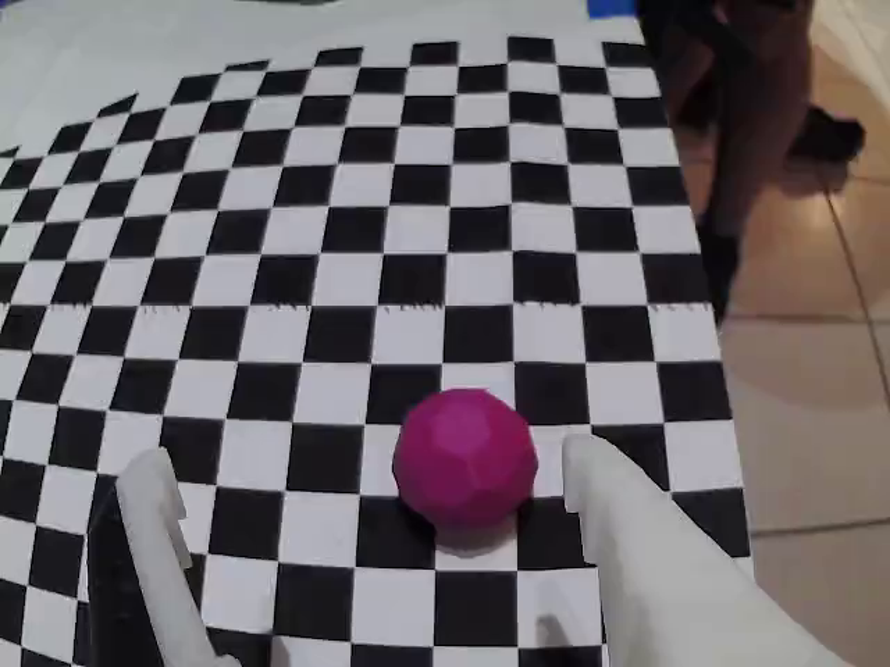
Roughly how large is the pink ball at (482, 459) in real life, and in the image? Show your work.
Real span ≈ 3.2 cm
Edge pixels: (394, 459), (536, 459)
Apparent span = 536 - 394 = 142 px
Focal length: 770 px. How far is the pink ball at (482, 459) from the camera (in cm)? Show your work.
Depth = focal length · real span / apparent span = 770 · 3.2 / 142 = 17.4 cm
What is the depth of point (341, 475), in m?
0.193
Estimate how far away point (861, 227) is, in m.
1.312
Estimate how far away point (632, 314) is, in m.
0.223
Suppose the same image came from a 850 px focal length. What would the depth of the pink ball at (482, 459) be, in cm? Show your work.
Depth = focal length · real span / apparent span = 850 · 3.2 / 142 = 19.2 cm
